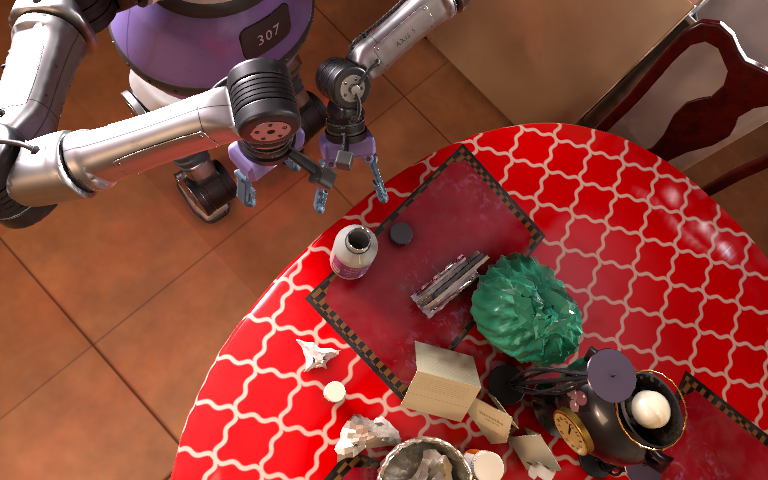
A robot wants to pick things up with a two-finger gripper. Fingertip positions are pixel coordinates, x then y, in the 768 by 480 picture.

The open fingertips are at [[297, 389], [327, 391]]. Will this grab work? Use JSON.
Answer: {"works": false, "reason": "finger_hits_object"}

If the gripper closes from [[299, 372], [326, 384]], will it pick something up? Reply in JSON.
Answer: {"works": false, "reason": "finger_hits_object"}

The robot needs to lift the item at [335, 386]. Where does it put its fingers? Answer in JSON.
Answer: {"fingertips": [[330, 377], [336, 407]]}

